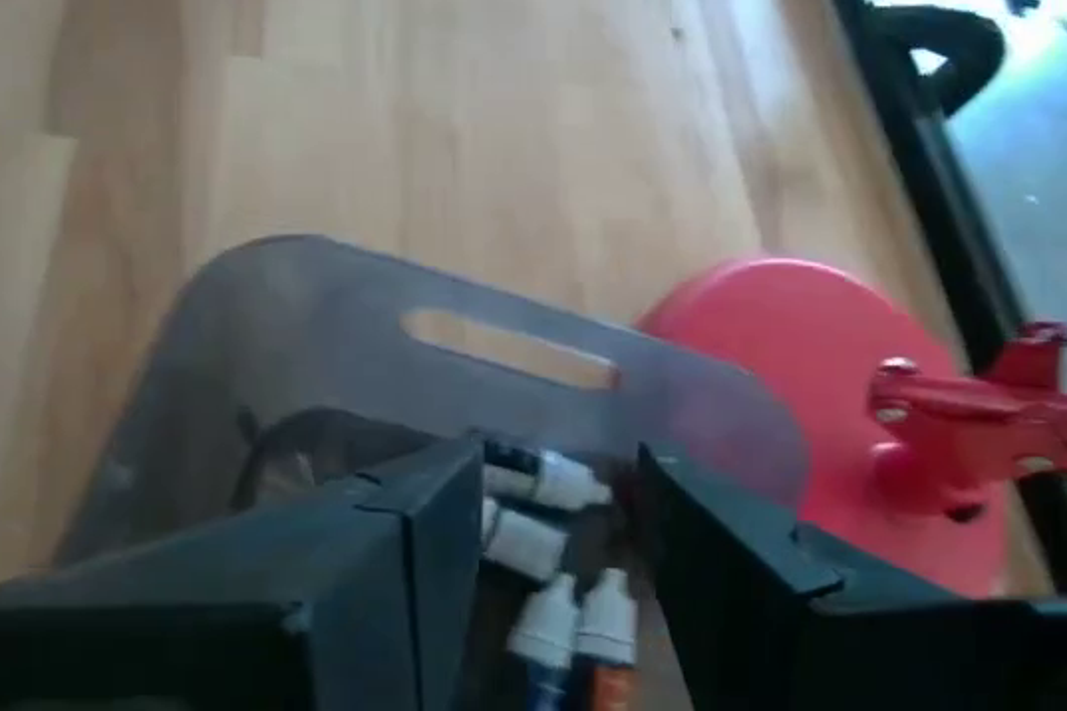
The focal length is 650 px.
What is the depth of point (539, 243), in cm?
25.0
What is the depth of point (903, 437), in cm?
18.7
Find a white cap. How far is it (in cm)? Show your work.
Location: (541, 640)
Edges: (538, 662), (549, 587)
Apparent size = √((549 − 538)² + (662 − 587)²) = 76 px
Actual size ≈ 1.9 cm
Distance from the camera = focal length × actual size / apparent size = 650 × 1.9 / 76 = 16.2 cm
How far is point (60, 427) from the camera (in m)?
0.181
